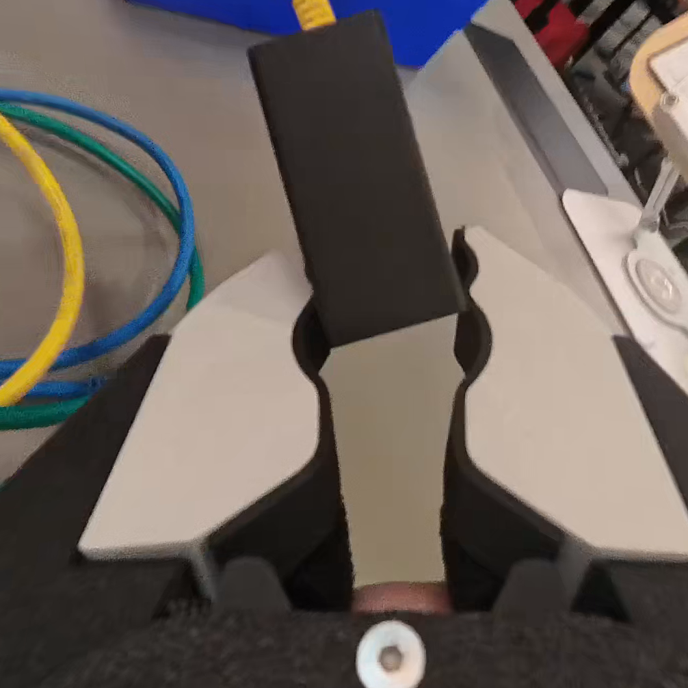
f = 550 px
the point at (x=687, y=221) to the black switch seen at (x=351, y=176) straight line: 305.4 cm.
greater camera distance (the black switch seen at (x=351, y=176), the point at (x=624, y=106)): The point at (x=624, y=106).
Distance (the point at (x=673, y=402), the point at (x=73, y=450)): 8.4 cm.
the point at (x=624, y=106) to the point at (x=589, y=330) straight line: 362.7 cm.
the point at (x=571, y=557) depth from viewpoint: 6.4 cm.
